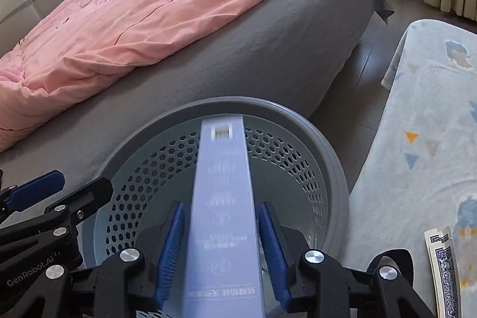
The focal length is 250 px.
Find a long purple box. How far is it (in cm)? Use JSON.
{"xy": [224, 302], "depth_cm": 8.0}
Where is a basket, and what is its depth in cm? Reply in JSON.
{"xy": [297, 172], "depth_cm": 28.0}
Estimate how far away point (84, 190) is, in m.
0.138
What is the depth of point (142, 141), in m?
0.303
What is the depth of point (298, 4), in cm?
45.5
